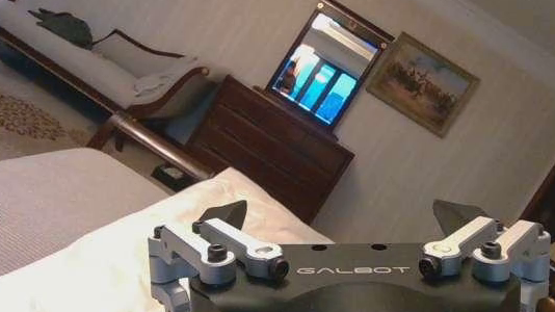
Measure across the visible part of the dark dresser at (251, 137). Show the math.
Actual span: about 110.9 cm
Edge pixels: (207, 112), (333, 186)
Span in pixels = sqrt((333 - 207)^2 + (186 - 112)^2) = 146 px
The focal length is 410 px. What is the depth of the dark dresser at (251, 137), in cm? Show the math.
Distance = focal length * actual span / span in pixels = 410 * 110.9 / 146 = 311.4 cm
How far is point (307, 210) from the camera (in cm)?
310.5
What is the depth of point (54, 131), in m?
2.572
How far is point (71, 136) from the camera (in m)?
2.634
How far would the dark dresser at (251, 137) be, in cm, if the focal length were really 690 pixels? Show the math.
Distance = focal length * actual span / span in pixels = 690 * 110.9 / 146 = 524.1 cm
